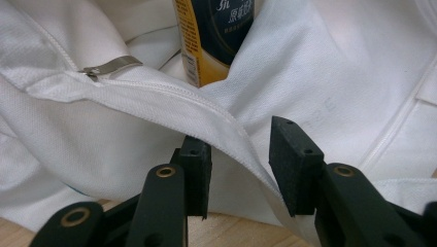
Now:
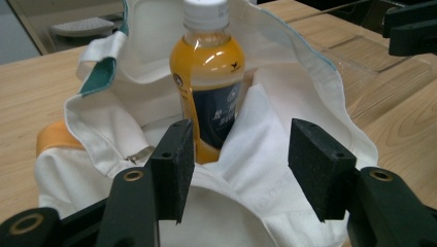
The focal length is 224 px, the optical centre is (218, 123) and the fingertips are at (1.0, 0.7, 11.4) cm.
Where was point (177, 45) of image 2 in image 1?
out of view
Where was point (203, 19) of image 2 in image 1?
out of view
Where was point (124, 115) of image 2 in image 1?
[94, 12]
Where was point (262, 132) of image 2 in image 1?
[295, 36]
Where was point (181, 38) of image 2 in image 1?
out of view
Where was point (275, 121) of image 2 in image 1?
[316, 21]
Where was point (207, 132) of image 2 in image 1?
[211, 37]
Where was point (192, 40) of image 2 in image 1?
out of view
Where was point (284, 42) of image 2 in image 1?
out of view
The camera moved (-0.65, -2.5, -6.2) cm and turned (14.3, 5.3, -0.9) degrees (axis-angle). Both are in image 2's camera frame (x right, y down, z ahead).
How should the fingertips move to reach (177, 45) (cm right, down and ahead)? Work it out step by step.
Same point in image 1: out of view, so can't triangulate
Estimated depth ≈ 16.7 cm
Right of the camera = (x - centre x) * depth / focal length = (177 - 218) * 16.7 / 224 = -3.1 cm
Down from the camera = (y - centre y) * depth / focal length = (45 - 123) * 16.7 / 224 = -5.8 cm
From the fingertips = (right, down, depth) - fingertips = (-3.1, -5.8, 16.7) - (1.0, 0.7, 11.4) = (-4.1, -6.5, 5.3) cm
If I closed now, would that point be between the fingertips? no
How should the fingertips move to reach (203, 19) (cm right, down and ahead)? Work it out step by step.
Same point in image 1: out of view, so can't triangulate
Estimated depth ≈ 14.5 cm
Right of the camera = (x - centre x) * depth / focal length = (203 - 218) * 14.5 / 224 = -1.0 cm
Down from the camera = (y - centre y) * depth / focal length = (19 - 123) * 14.5 / 224 = -6.7 cm
From the fingertips = (right, down, depth) - fingertips = (-1.0, -6.7, 14.5) - (1.0, 0.7, 11.4) = (-2.0, -7.4, 3.1) cm
If I closed now, would that point be between the fingertips? no
